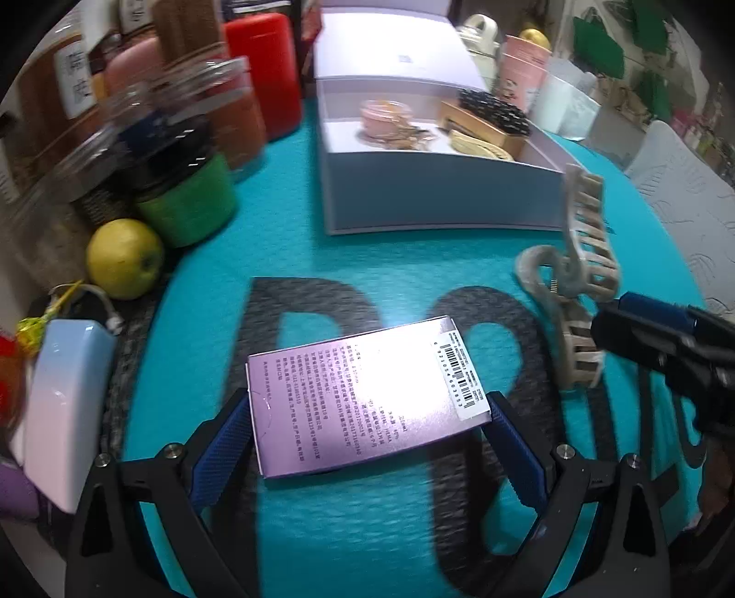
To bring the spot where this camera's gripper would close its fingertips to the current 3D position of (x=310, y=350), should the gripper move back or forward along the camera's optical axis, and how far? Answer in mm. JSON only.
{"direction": "back", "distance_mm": 22}

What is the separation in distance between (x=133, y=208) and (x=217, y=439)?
0.17 metres

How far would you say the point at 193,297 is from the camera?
0.15 meters

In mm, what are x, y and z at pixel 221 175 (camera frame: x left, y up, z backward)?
(98, 92, -157)

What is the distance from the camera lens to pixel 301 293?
0.15 m

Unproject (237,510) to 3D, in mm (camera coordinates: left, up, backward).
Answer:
(55, -85, -90)

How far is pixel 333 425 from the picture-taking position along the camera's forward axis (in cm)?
9.5

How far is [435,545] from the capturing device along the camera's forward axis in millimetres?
86

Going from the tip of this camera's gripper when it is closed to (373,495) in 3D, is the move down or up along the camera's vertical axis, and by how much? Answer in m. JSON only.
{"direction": "down", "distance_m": 0.041}

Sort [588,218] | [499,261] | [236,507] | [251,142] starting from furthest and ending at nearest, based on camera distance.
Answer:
[251,142] > [499,261] > [588,218] > [236,507]

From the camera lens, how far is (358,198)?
6.13 inches

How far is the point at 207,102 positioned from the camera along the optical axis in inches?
5.66

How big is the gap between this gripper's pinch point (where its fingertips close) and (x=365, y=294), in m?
0.05

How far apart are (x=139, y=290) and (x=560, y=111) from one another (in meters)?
0.64

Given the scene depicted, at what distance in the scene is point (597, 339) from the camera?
0.305ft

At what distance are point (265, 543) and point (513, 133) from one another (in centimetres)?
36.4

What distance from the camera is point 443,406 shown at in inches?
3.91

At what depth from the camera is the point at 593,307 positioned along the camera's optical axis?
15.7cm

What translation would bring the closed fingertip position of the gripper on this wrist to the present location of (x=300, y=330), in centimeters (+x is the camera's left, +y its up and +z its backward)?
(3.3, 2.5, -0.9)

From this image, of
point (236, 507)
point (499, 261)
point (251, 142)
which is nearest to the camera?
point (236, 507)

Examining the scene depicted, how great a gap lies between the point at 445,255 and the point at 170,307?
0.18 meters

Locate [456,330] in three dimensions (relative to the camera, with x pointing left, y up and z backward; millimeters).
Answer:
(-39, -8, -117)

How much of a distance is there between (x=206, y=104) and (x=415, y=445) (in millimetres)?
252

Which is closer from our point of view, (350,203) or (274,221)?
(350,203)

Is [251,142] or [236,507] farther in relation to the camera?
[251,142]

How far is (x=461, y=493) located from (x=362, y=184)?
0.540 ft

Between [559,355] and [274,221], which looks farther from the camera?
[274,221]
